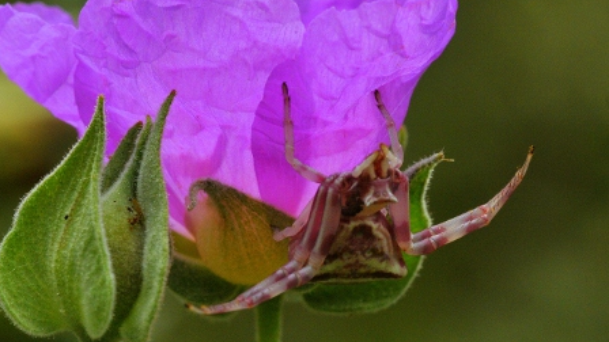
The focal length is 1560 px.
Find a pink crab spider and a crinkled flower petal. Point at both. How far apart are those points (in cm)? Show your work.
Pink crab spider: pixel (359, 219), depth ≈ 8.7 cm
Crinkled flower petal: pixel (189, 59), depth ≈ 8.4 cm
Gap in the image plane ≈ 1.3 cm
Depth gap = 8.7 - 8.4 = 0.3 cm
Straight-line distance = √(gap in the image plane² + depth gap²) = √(1.3² + 0.3²) = 1.3 cm
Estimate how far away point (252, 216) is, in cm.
9.0
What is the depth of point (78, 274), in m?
0.081
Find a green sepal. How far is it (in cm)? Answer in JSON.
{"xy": [142, 234], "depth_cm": 8.2}
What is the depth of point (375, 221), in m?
0.087
